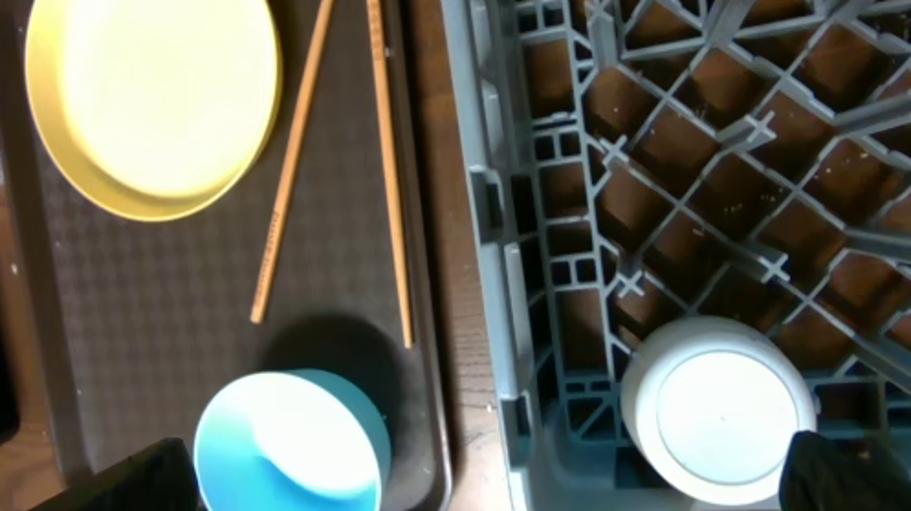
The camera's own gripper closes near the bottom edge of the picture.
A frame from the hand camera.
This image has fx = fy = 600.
Query: After a 15 inches push forward along its pointing axis, is the end effector still shy of the light blue bowl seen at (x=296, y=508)? Reply YES or NO.
Result: NO
Query: How far ahead of your fingertips is the yellow plate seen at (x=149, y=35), counting only the way the gripper faces? I need it in inches. Round it.
Result: 13
Query: In order to align with the grey rack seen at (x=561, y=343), should the arm translate left or right?
Result: right
Query: Lateral shift needed to align the end effector with the yellow plate? I need it in inches. Round it.
Result: 8 to the left
Query: How far ahead along the tool axis is the grey rack from the TCP? I need it in inches. Round it.
Result: 8
Query: To get the tool pointing straight at the light blue bowl, which way do I go and by how much? I need it in inches. Round it.
Result: 5 to the left and 9 down
Query: Of the white cup seen at (x=715, y=398) and the brown serving tray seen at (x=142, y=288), which is nearer to your fingertips?
Result: white cup
